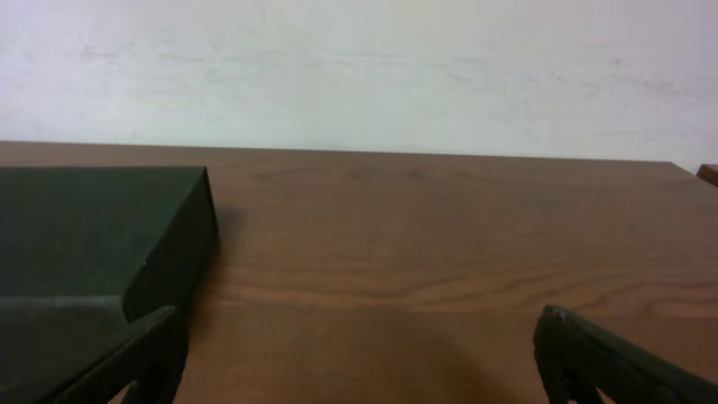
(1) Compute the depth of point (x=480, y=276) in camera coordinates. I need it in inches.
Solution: 14.1 in
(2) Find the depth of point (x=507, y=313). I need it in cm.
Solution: 31.7 cm
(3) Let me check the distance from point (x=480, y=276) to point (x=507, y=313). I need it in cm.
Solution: 4.8 cm
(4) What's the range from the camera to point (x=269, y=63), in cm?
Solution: 55.5 cm
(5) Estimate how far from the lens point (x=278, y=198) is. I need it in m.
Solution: 0.474 m
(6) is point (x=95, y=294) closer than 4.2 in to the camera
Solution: Nope
